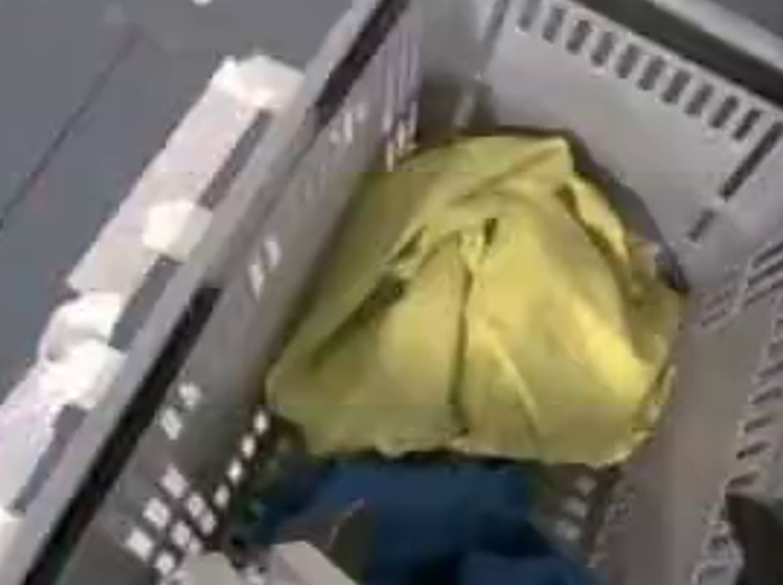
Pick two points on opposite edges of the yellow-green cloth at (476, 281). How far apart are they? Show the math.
Actual size ≈ 18.1 cm
Opposite edges: (469, 453), (483, 136)
Apparent size = √((483 − 469)² + (453 − 136)²) = 317 px
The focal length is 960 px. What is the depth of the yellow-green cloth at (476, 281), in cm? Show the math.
Depth = focal length × actual size / apparent size = 960 × 18.1 / 317 = 54.8 cm
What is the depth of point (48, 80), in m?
0.64
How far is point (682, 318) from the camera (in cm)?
61.6
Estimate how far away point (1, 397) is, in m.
0.56
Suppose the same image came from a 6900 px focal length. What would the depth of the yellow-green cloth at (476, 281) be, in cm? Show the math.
Depth = focal length × actual size / apparent size = 6900 × 18.1 / 317 = 394.0 cm
